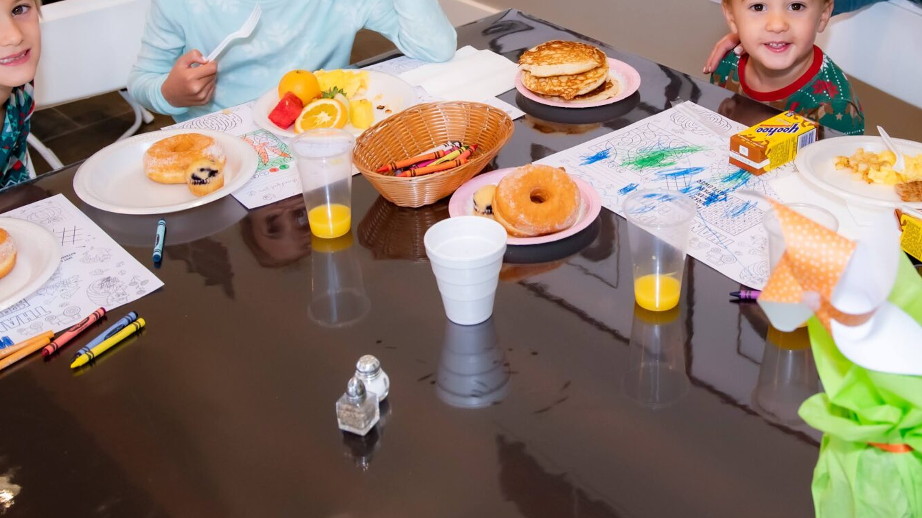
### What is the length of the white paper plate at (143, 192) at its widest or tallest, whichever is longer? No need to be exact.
Approx. 0.2 m

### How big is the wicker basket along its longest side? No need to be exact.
Approx. 0.2 m

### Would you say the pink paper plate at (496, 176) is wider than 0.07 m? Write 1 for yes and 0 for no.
1

